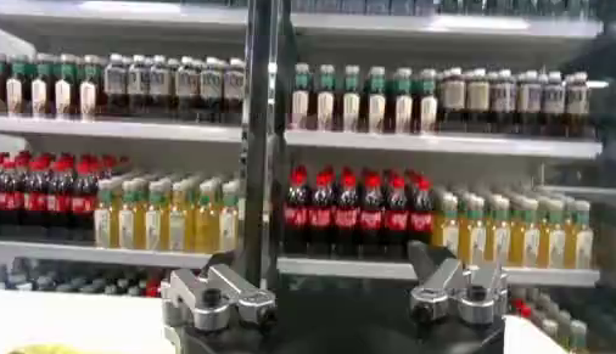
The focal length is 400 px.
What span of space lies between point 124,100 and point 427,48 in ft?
3.174

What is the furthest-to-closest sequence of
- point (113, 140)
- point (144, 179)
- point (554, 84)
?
point (113, 140), point (144, 179), point (554, 84)

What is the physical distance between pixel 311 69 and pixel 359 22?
195 millimetres

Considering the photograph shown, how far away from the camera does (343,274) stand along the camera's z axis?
3.660 ft

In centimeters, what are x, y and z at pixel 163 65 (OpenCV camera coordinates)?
(-43.1, -33.5, 121.3)

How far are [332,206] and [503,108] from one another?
0.565 meters

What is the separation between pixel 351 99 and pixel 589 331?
0.950m

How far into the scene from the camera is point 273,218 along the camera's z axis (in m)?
1.089

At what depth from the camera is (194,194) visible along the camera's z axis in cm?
121.0

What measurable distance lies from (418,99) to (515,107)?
0.282 m

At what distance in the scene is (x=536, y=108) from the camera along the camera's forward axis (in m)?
1.127

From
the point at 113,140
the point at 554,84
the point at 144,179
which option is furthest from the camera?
the point at 113,140

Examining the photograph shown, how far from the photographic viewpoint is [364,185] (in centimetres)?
116.7

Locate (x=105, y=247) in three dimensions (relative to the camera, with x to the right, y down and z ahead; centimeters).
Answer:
(-57.9, 20.1, 117.2)

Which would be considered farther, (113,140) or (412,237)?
(113,140)

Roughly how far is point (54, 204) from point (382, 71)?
1.032m

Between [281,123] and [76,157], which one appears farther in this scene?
[76,157]

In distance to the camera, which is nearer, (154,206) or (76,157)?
(154,206)

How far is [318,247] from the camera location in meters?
1.159

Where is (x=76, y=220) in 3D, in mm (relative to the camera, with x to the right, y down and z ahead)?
(-679, 128, 1200)

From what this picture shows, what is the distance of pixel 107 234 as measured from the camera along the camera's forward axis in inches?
46.51

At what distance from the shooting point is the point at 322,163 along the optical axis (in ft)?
4.671

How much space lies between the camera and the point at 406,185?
3.849ft
